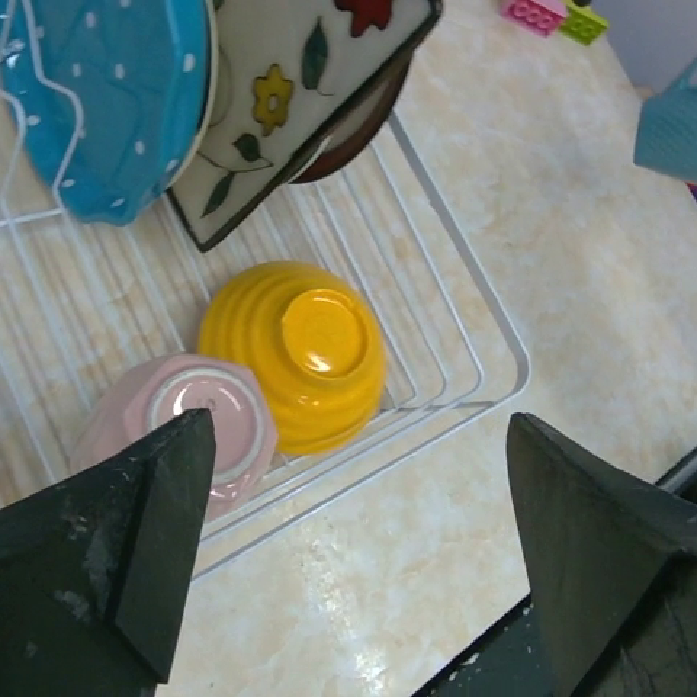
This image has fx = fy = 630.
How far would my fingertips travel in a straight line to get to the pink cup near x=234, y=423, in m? 0.12 m
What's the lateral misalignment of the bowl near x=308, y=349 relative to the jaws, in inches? 1 in to the left
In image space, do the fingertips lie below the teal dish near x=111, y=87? yes
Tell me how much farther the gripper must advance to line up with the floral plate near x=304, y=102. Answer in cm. 21 cm
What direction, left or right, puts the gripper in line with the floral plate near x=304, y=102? left
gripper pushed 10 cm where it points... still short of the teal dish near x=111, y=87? yes
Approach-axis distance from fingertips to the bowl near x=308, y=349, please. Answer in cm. 15 cm
